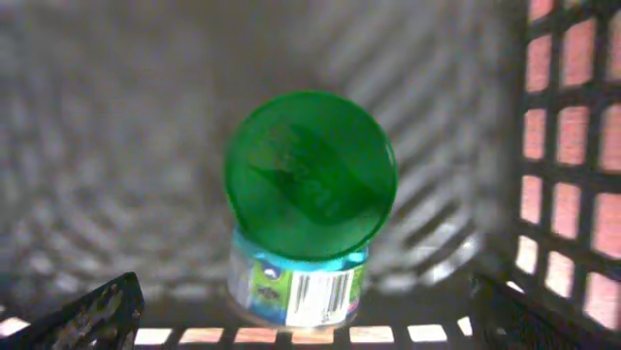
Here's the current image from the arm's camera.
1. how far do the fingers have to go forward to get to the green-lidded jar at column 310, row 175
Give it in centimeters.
4.2 centimeters.
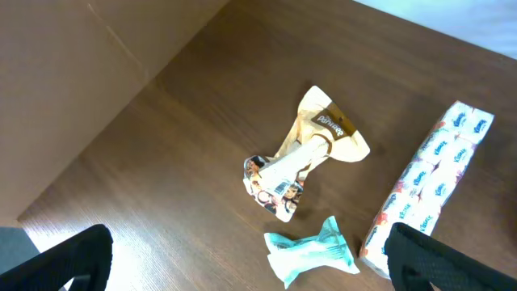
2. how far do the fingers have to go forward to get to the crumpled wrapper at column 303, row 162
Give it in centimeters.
30.7 centimeters.
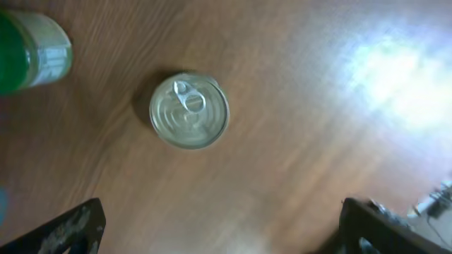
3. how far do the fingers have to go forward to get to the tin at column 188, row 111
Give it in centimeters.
13.5 centimeters.
